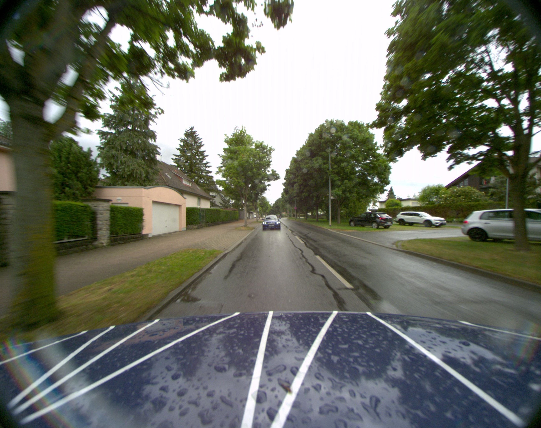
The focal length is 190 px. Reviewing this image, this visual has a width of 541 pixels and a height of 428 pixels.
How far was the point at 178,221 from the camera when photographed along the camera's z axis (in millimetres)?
16971

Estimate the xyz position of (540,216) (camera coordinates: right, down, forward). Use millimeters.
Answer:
(10102, 16, 7135)

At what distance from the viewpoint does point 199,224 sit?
19294mm

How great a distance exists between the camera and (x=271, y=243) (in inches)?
412

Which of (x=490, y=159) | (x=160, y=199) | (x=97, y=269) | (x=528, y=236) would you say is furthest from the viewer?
(x=160, y=199)

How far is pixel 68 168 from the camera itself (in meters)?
9.60

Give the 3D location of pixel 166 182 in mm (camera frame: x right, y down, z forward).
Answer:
(-12934, -4100, 23304)

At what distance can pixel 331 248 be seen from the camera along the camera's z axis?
8483 millimetres

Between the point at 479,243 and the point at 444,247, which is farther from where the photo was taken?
the point at 479,243

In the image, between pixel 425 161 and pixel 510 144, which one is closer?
pixel 510 144

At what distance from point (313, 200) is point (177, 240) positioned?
85.5 ft

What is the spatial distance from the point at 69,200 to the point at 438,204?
42.8m

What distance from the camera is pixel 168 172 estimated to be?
28279 mm

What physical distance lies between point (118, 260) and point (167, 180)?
68.2 ft

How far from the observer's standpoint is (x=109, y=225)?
8743 millimetres

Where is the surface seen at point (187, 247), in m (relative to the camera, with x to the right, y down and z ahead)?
(-3.96, 1.48, 8.92)

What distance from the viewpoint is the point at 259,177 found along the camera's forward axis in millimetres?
18882

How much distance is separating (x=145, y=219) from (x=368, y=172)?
761 inches

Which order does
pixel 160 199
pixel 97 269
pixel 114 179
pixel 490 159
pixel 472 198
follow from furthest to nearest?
1. pixel 472 198
2. pixel 114 179
3. pixel 160 199
4. pixel 490 159
5. pixel 97 269

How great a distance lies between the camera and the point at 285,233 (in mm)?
15077

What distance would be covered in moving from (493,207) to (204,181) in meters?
51.6

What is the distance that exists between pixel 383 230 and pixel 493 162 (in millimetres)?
9746

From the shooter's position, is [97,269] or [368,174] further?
[368,174]
